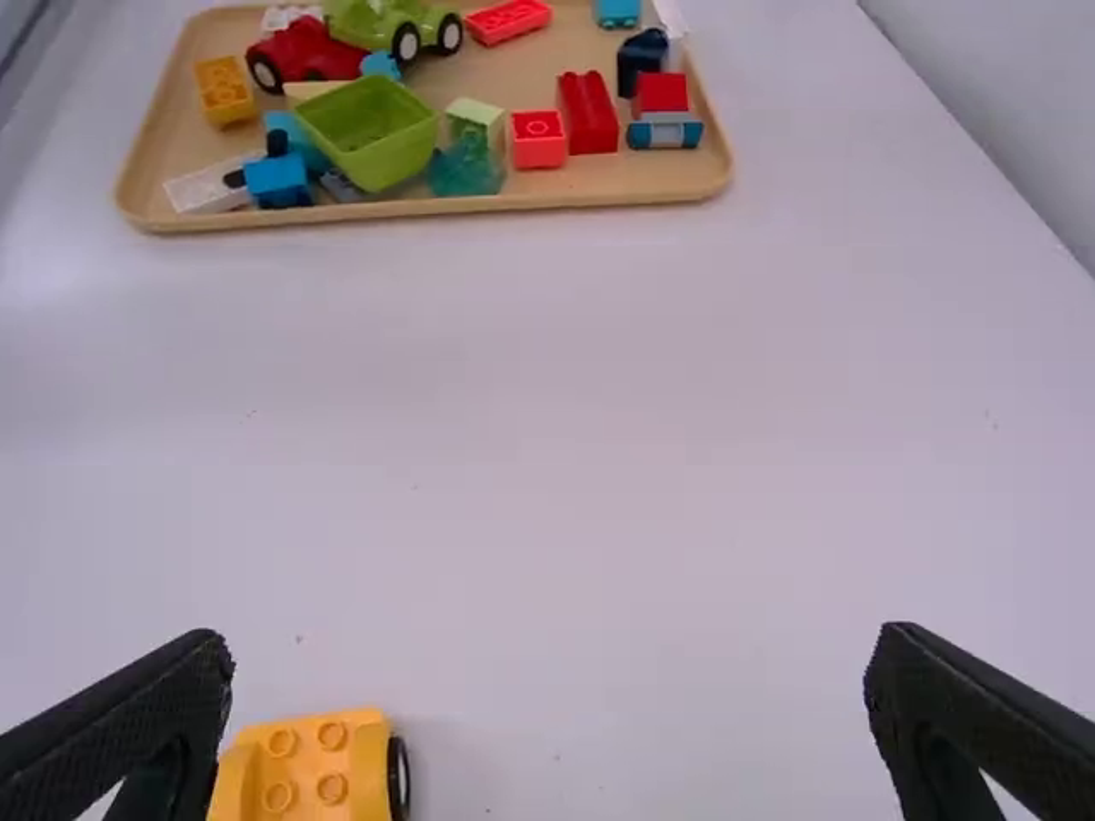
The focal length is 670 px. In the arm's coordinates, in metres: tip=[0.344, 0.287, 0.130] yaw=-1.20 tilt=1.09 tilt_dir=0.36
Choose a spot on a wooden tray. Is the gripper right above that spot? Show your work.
Wooden tray: at (515, 200)
Spot straight below the gripper: (544, 810)
Gap right in the picture ≈ -0.020 m
Gap up in the picture ≈ 0.316 m
Picture right, in the arm's axes = (cos(yaw), sin(yaw)) = (cos(-1.20), sin(-1.20)) = (0.362, -0.932)
Picture up, in the arm's axes = (-sin(yaw), cos(yaw)) = (0.932, 0.362)
Move = gap right × picture right + gap up × picture up = -0.020 × (0.362, -0.932) + 0.316 × (0.932, 0.362) = (0.287, 0.133) m
Goal = tip + move = (0.344, 0.287) + (0.287, 0.133) = (0.631, 0.420) m
Distance to move = √(0.287² + 0.133²) = 0.316 m
Lined up (within 0.02 m)? 0.316 ≥ 0.02, so no
